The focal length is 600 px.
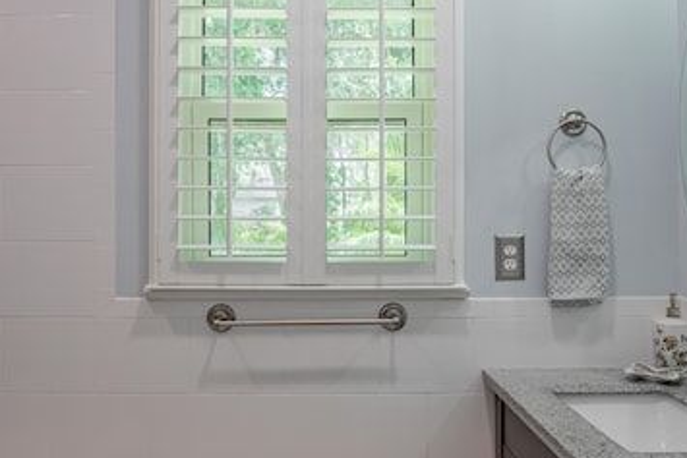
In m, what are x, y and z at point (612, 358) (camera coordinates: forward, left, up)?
(1.57, -0.68, -0.33)

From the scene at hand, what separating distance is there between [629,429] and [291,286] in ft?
2.70

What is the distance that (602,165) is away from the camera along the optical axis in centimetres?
157

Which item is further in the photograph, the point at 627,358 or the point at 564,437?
the point at 627,358

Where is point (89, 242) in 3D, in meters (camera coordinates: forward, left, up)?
(1.51, 0.65, -0.03)

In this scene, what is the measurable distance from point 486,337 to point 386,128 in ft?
1.93

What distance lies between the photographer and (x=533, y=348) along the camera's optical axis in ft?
5.11

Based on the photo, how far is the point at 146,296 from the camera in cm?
150

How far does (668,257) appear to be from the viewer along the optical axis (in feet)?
5.20

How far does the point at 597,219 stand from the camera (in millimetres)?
1520

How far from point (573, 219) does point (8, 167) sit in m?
1.43

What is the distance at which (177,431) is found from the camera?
1521 millimetres

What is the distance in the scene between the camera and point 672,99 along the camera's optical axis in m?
1.58

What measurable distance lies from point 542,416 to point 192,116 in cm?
106

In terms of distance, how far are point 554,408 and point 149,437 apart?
0.97 metres

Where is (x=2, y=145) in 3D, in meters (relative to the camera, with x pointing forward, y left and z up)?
(1.50, 0.87, 0.21)

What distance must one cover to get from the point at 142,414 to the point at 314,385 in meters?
0.44

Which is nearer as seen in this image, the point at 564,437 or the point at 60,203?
the point at 564,437

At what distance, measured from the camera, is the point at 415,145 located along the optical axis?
1547 millimetres

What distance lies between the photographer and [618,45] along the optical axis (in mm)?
1571
